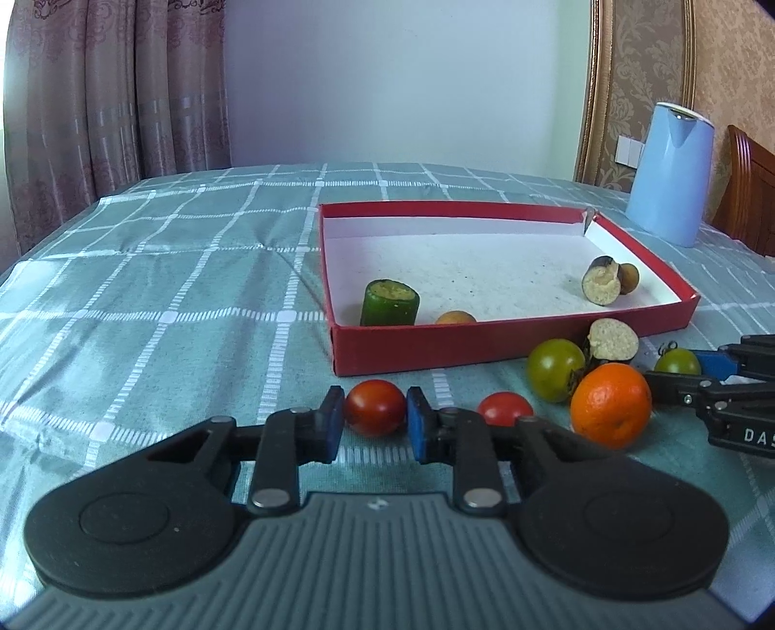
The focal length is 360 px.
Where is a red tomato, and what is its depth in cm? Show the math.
Location: (375, 406)
Edges: (374, 379), (377, 437)
Size in the image = sqrt((377 - 374)**2 + (437 - 379)**2) = 58 px
Real size ~ 2.4 cm
Distance = focal length * real size / size in the image = 360 * 2.4 / 58 = 14.9 cm
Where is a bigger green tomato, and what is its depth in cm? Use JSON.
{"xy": [555, 369], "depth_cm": 16.6}
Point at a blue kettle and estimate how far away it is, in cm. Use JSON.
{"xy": [671, 174], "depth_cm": 40.8}
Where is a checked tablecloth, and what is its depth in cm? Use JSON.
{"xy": [169, 291], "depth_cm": 25.1}
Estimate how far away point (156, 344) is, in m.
0.200
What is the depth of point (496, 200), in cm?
48.1
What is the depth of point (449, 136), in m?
1.063
